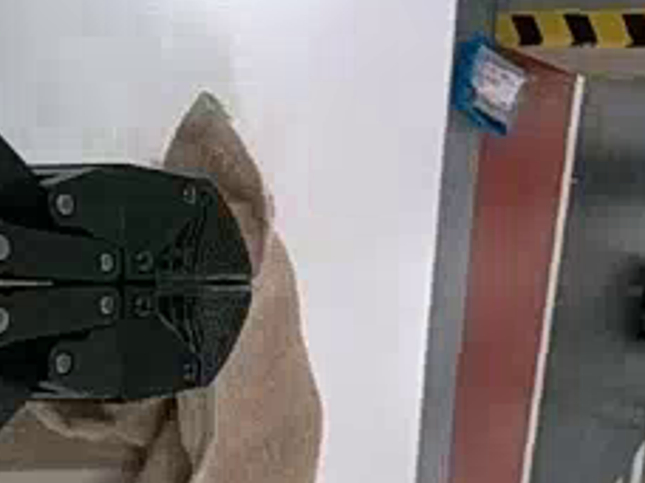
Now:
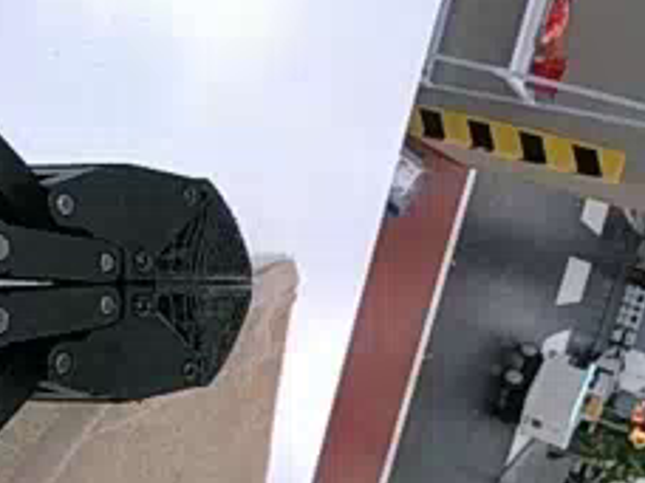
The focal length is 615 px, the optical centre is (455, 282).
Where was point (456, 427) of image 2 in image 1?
[602, 354]
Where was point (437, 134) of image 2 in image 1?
[533, 39]
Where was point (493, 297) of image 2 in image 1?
[623, 215]
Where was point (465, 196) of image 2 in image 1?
[575, 108]
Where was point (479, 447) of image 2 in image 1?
[629, 373]
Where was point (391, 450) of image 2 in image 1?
[538, 380]
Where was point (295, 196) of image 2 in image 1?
[333, 4]
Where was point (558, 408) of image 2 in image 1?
out of view
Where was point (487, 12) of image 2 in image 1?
out of view
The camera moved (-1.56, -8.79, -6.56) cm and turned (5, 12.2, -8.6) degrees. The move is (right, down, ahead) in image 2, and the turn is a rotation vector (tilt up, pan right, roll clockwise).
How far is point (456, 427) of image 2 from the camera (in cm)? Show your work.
In image 1: (602, 354)
Lens distortion: small
Corrected for the turn = (602, 354) rotated by (-5, -12.2, 8.6) degrees = (454, 418)
Parallax in y = 418 − 427 = -9 px, too small to triangulate
Depth by eye ≈ 429.8 cm
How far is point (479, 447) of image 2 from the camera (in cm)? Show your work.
In image 1: (629, 373)
Lens distortion: small
Corrected for the turn = (629, 373) rotated by (-5, -12.2, 8.6) degrees = (477, 440)
Parallax in y = 440 − 447 = -7 px, too small to triangulate
Depth by eye ≈ 512.8 cm
